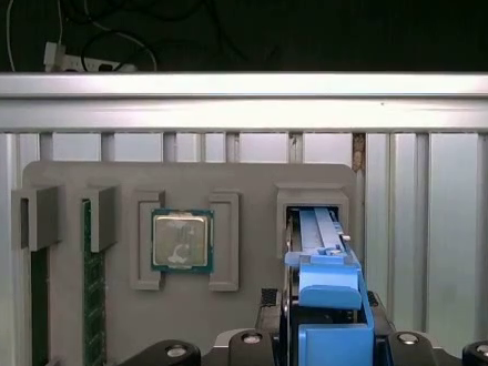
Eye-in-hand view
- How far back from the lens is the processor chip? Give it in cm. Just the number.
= 26.0
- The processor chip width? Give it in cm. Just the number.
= 3.5
